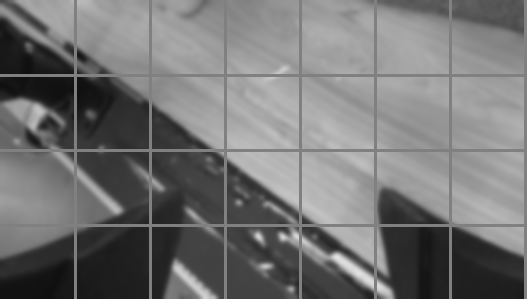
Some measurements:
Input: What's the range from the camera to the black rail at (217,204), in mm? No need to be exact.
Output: About 424 millimeters.
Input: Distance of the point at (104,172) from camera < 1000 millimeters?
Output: Yes.
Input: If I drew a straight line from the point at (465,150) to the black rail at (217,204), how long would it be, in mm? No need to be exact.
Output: About 260 millimeters.
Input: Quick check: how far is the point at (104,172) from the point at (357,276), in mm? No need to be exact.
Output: About 346 millimeters.
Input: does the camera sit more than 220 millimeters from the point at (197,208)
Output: Yes.
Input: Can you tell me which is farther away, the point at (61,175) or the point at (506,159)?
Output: The point at (61,175).
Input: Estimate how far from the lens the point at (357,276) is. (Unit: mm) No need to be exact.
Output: About 342 millimeters.
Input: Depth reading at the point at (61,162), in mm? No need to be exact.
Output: About 550 millimeters.
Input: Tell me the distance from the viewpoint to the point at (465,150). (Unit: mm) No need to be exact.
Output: About 316 millimeters.
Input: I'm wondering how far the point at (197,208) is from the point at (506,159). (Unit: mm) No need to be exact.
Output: About 317 millimeters.
